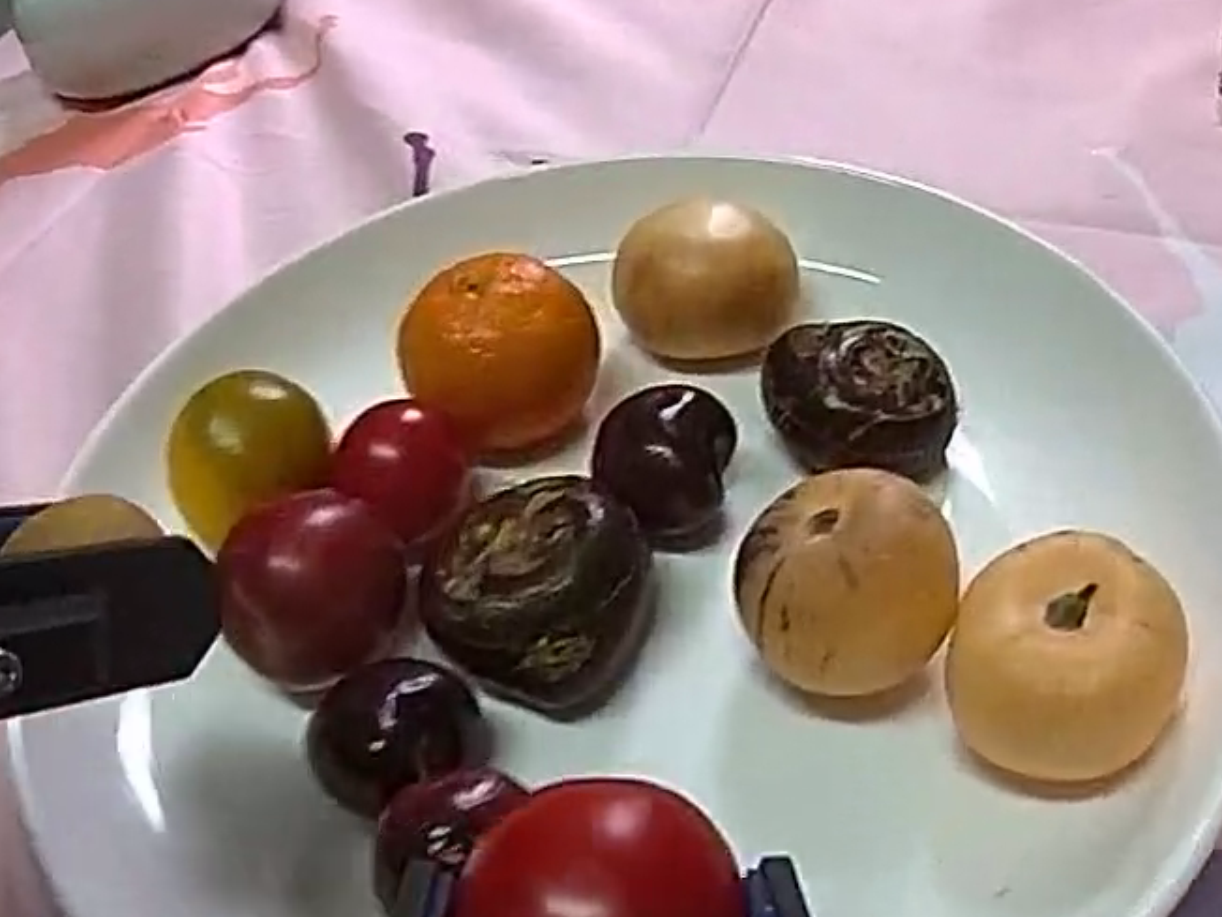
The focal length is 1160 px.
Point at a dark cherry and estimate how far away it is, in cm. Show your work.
Pixel: (670, 441)
Endpoints: (593, 448), (724, 476)
Span in the image = √((724 - 593)² + (476 - 448)²) = 134 px
Actual span ≈ 2.8 cm
Distance from the camera = focal length · actual span / span in the image = 1160 · 2.8 / 134 = 24.2 cm
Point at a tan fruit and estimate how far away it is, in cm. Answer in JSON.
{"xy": [1065, 661], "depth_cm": 18.2}
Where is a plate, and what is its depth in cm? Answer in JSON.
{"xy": [201, 865], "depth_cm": 20.8}
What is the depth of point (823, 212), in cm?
28.5
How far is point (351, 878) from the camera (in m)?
0.21
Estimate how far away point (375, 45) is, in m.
0.44
